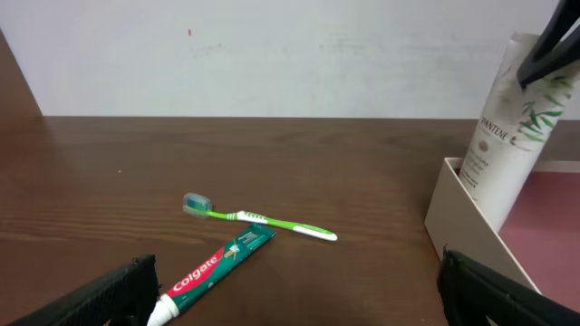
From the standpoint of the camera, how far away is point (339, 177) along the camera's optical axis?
0.435 metres

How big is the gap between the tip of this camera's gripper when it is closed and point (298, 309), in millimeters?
192

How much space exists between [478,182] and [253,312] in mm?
228

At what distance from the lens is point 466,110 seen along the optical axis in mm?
600

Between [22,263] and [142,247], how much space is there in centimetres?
12.0

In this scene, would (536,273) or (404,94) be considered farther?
(404,94)

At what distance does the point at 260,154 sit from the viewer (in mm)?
493

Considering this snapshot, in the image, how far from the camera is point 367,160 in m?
0.475

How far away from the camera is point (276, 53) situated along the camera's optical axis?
554 millimetres

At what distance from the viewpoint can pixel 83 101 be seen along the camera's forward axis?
62.1cm

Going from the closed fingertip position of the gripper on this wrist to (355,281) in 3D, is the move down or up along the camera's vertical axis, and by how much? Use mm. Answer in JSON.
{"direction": "down", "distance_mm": 81}

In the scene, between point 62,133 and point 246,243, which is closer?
point 246,243

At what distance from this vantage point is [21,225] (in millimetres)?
352

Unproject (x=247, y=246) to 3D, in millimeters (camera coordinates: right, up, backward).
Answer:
(-47, -87, -307)

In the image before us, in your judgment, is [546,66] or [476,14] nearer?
[546,66]

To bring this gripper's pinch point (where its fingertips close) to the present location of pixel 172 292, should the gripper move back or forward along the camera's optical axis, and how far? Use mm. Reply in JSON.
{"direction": "forward", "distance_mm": 156}

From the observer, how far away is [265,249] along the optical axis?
32.0cm

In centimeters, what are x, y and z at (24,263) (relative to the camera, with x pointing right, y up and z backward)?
(-28.0, -10.5, -30.4)

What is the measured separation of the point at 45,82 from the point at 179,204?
47.6 centimetres

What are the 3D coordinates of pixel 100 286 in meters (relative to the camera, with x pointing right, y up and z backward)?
(-0.046, -0.030, -0.070)

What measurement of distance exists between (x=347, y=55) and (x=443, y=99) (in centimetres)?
21.7

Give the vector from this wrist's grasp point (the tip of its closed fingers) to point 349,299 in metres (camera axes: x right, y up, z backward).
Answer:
(0.053, -0.091, -0.174)

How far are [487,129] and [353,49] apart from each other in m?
0.354

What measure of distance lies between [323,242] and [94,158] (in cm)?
40.5

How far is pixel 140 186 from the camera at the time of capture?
41.7cm

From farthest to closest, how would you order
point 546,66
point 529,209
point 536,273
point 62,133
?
point 62,133
point 529,209
point 536,273
point 546,66

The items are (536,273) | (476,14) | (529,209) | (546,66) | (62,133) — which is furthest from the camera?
(62,133)
